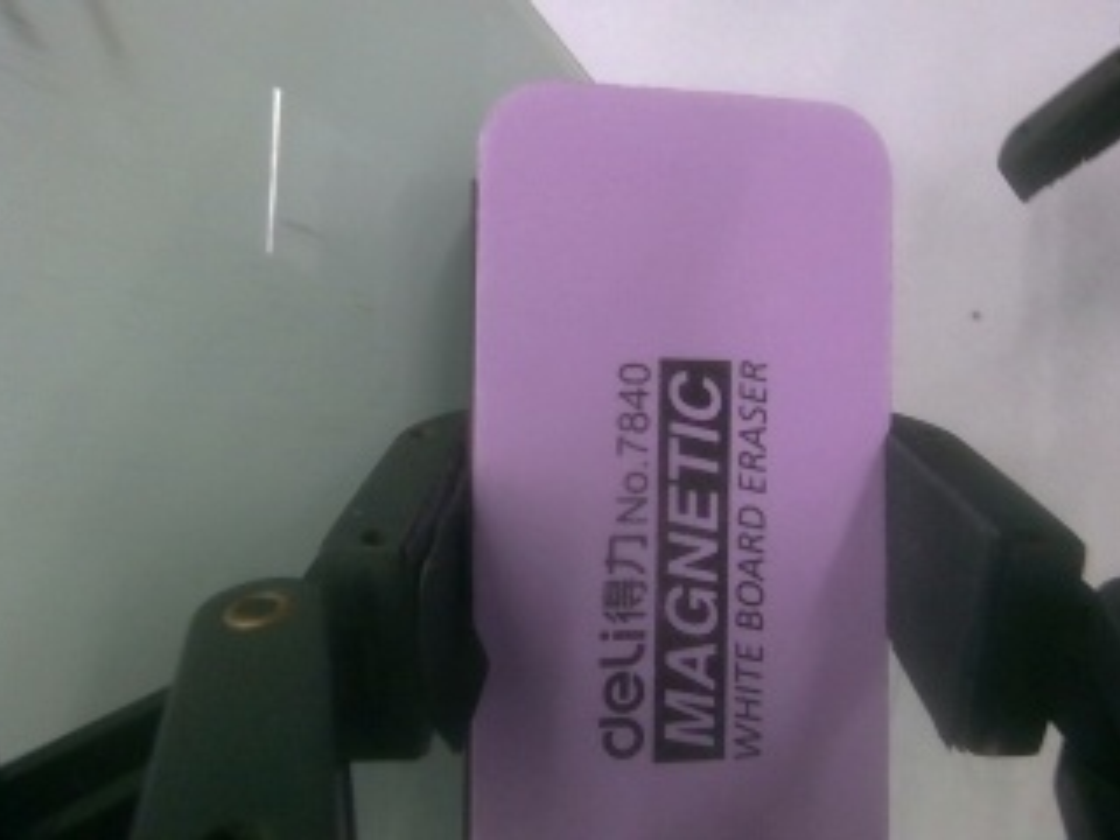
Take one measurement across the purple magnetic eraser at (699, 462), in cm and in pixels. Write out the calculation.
Real span ~ 4.5 cm
Endpoints: (472, 461), (878, 464)
Span in pixels = sqrt((878 - 472)**2 + (464 - 461)**2) = 406 px
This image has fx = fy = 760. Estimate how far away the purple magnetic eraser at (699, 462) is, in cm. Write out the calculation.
Depth = focal length * real span / span in pixels = 760 * 4.5 / 406 = 8.4 cm
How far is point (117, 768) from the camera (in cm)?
6.4
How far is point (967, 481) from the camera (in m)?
0.077
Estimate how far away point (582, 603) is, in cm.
8.0
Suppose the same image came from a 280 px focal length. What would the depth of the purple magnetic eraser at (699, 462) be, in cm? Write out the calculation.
Depth = focal length * real span / span in pixels = 280 * 4.5 / 406 = 3.1 cm
